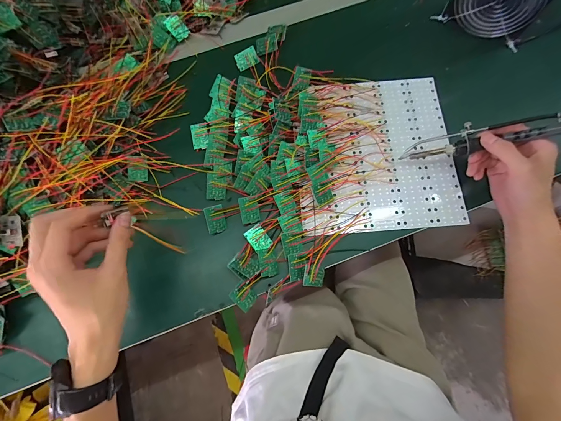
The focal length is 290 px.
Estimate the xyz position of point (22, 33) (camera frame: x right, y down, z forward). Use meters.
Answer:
(-0.352, -0.242, 0.393)

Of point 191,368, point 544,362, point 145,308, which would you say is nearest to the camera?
point 544,362

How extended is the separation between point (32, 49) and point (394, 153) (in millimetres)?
534

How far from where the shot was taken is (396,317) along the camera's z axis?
0.477m

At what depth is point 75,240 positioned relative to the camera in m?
0.296

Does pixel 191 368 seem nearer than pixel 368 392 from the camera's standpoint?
No

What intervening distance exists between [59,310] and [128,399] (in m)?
0.975

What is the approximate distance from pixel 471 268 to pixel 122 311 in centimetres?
120.6

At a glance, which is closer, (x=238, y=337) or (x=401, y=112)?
(x=401, y=112)

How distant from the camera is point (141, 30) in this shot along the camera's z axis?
0.462 metres

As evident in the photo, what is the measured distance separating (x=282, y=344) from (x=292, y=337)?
19mm

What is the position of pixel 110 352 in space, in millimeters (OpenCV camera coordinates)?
(-165, 138, 279)

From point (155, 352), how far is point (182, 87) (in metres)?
0.951

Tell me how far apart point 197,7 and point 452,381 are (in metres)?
1.340

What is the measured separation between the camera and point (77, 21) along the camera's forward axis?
49.9cm

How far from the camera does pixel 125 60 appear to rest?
1.494 feet

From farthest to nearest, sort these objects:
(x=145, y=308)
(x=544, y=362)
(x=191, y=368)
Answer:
(x=191, y=368), (x=145, y=308), (x=544, y=362)

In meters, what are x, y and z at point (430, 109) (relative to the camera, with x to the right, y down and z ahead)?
(0.230, -0.154, 0.440)

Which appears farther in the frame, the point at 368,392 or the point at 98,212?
the point at 368,392

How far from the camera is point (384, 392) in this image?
42.8 cm

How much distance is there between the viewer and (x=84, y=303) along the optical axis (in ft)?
0.858

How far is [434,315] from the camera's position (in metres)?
1.048

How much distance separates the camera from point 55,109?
36.4 centimetres
